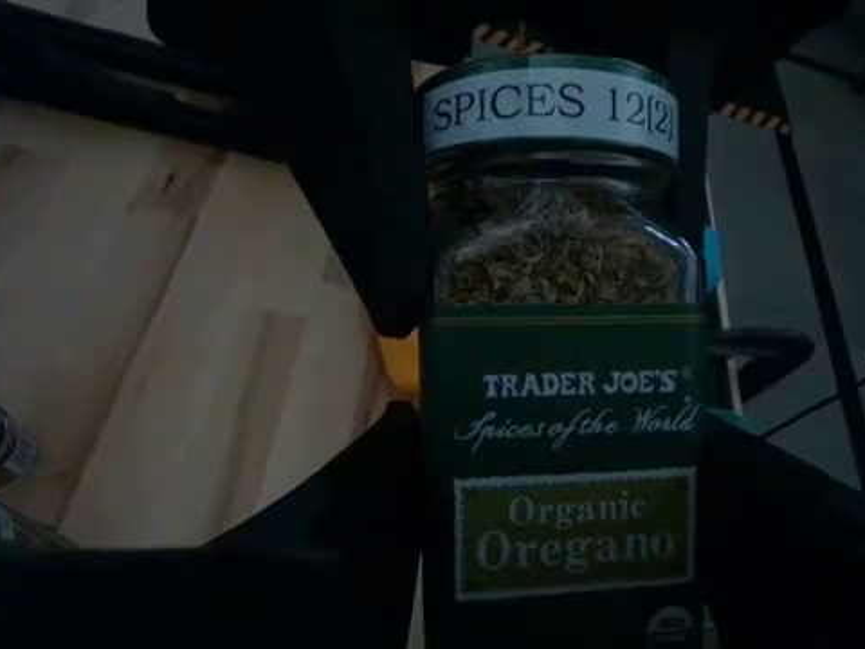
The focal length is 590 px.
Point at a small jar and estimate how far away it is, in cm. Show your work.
Location: (552, 125)
Opposite edges: (553, 54), (566, 303)
Size in the image = √((566 − 553)² + (303 − 54)²) = 249 px
Physical size ≈ 3.5 cm
Depth = focal length × physical size / size in the image = 590 × 3.5 / 249 = 8.3 cm
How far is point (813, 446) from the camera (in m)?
1.530
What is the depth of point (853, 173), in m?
2.200
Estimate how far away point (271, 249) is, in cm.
42.0
